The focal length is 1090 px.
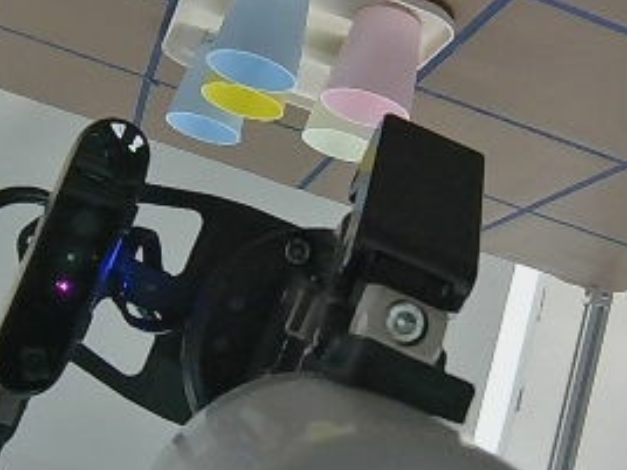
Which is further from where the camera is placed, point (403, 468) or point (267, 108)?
point (267, 108)

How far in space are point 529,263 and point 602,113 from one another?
22.08 inches

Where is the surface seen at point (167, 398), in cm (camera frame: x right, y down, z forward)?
(-4.4, 4.9, 32.4)

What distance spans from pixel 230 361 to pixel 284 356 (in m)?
0.02

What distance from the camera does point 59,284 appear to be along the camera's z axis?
32.0cm

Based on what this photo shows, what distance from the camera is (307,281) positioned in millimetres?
283

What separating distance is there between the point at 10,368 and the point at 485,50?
2.258 ft

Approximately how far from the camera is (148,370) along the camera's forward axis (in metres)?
0.34

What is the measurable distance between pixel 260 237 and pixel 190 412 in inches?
2.19

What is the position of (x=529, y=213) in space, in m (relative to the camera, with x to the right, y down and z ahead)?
(0.262, -0.025, 1.332)

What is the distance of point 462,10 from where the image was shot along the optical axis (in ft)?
2.90

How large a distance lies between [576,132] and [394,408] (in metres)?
0.93

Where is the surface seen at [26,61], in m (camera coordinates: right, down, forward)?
(-0.342, -0.207, 1.298)

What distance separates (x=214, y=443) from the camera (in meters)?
0.16

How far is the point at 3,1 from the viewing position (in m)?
1.12

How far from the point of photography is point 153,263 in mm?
335

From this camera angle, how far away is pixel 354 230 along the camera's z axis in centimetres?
23.4

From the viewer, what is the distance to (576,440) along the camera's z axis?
1.52m

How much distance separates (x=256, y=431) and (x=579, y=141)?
0.97 m

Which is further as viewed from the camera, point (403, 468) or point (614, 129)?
point (614, 129)
